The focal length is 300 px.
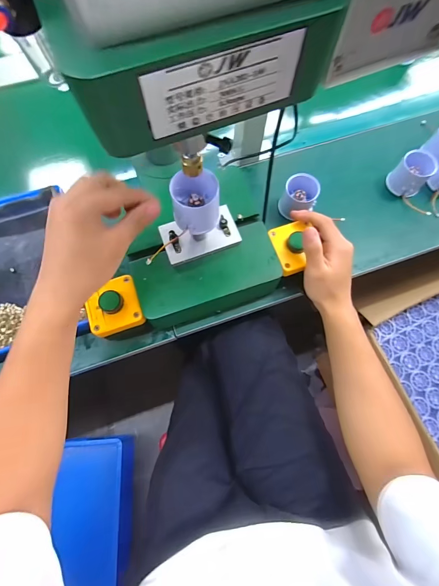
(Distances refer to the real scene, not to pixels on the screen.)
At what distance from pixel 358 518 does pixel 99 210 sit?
552 millimetres

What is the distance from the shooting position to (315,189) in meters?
0.46

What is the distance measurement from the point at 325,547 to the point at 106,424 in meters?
0.83

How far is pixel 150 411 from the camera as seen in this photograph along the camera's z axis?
1064 millimetres

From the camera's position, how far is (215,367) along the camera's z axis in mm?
521

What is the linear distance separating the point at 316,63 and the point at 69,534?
110.8 cm

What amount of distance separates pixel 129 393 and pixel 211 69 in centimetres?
107.4

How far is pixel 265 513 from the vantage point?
17.17 inches

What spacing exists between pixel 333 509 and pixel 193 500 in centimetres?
20.2

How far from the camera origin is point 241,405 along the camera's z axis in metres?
0.48

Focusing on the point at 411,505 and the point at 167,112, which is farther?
the point at 411,505

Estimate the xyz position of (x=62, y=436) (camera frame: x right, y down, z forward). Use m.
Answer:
(-0.171, 0.156, 0.329)

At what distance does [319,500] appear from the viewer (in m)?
0.42

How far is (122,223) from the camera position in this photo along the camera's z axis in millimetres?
283

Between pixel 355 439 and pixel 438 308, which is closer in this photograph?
pixel 355 439

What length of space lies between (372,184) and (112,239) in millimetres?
465

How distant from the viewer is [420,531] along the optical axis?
294mm

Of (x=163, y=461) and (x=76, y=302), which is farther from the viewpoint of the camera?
(x=163, y=461)

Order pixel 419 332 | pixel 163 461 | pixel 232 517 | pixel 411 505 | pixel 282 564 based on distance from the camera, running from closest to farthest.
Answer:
pixel 411 505, pixel 282 564, pixel 232 517, pixel 163 461, pixel 419 332

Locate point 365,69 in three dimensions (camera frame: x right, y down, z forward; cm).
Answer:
(8.9, -13.6, 18.4)

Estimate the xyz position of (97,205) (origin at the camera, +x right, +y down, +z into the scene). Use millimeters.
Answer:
(-106, -76, 261)

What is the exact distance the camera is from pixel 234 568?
0.40 meters

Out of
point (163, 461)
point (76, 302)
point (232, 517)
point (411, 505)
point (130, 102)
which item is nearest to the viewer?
point (130, 102)
